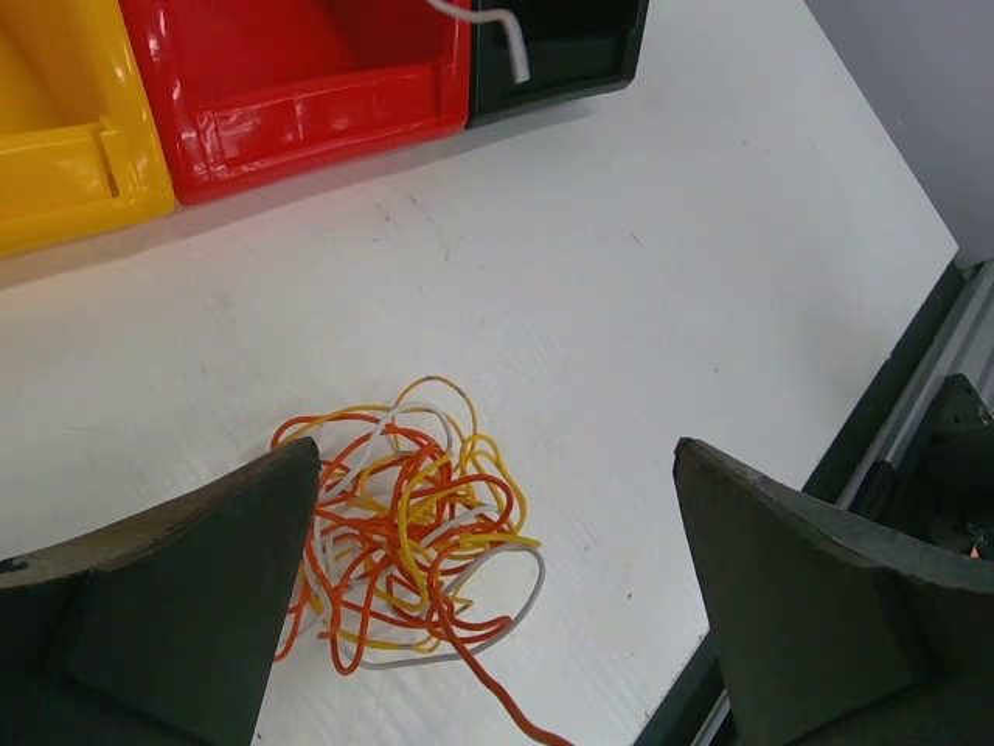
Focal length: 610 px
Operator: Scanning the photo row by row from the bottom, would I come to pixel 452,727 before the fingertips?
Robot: Yes.
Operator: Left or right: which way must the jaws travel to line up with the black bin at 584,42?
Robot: It's right for the black bin at 584,42.
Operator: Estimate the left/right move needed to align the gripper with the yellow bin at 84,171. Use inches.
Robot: Best guess: 4.4 inches to the left.
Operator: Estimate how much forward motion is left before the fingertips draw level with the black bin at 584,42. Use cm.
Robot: 22.4 centimetres.
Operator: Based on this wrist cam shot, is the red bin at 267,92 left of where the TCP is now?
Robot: yes
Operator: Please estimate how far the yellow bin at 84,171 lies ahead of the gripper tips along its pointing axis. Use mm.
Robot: About 68 millimetres along the axis.
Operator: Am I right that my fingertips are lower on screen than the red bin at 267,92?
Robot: Yes.
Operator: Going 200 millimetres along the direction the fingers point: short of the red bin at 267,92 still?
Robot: no
